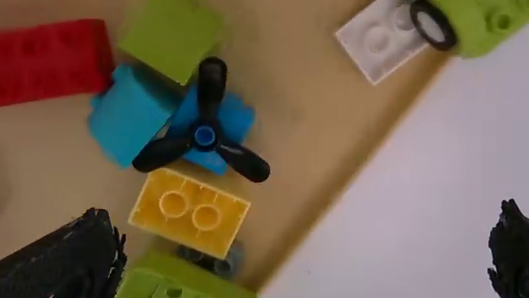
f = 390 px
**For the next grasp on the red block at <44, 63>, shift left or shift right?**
Left.

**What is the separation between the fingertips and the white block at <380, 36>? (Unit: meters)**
About 0.117 m.

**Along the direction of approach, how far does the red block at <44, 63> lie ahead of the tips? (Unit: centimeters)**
About 8.3 cm.

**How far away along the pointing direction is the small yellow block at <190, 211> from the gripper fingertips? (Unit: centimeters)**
About 6.7 cm.

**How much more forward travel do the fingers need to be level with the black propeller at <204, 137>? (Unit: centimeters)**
About 7.2 cm.

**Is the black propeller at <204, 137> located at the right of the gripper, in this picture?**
No.

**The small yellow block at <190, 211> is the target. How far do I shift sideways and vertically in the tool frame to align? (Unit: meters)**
0.051 m left / 0.056 m down.

